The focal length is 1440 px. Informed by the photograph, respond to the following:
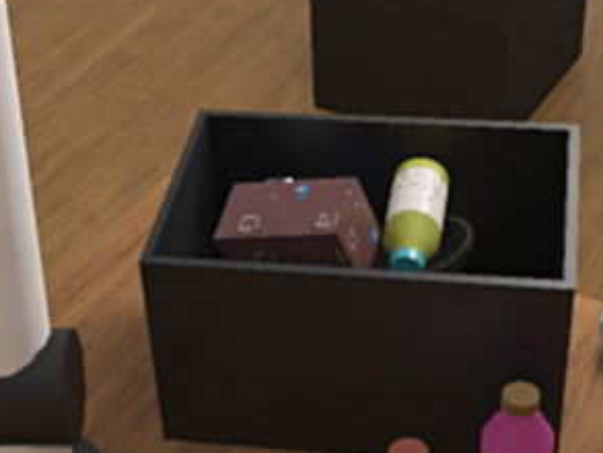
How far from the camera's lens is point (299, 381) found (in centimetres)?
133.0

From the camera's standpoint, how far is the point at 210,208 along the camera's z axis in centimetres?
152.0

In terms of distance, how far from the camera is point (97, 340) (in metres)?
1.53

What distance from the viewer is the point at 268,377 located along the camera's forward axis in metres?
1.33

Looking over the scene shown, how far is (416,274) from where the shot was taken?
48.96 inches

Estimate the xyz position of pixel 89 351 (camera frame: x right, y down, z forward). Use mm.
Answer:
(-226, 132, 1520)

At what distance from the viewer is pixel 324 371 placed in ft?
4.32

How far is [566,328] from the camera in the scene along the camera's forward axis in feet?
4.08

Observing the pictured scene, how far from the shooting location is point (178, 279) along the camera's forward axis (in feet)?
4.20
